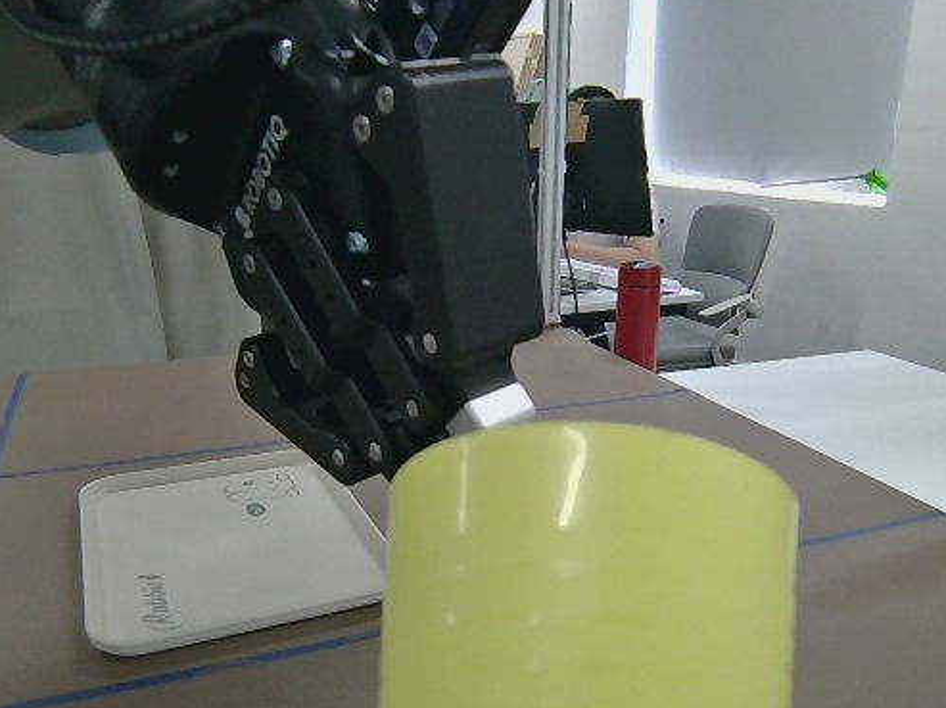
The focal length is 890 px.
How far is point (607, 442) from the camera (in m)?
0.13
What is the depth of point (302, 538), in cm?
73.5
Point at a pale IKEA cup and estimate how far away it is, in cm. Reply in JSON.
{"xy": [591, 588], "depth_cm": 12.2}
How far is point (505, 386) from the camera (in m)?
0.25
